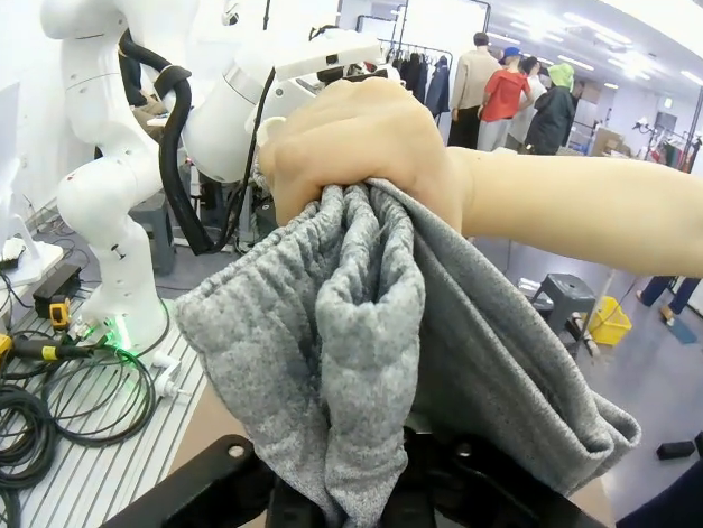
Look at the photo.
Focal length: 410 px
Range to point (193,274)? Use feet.
7.9 feet from the camera.
So how far away from us is point (42,175) in this picture? Use feet.
Looks like 8.3 feet.
Which is the far one, point (519,253) or point (453,18)?
It's point (453,18).
Depth estimate for point (500,57), please. Use feet.
Around 12.0 feet.
How far is it from point (453,18) over to point (590,31)? Use feet.
Roughly 7.6 feet in a straight line.
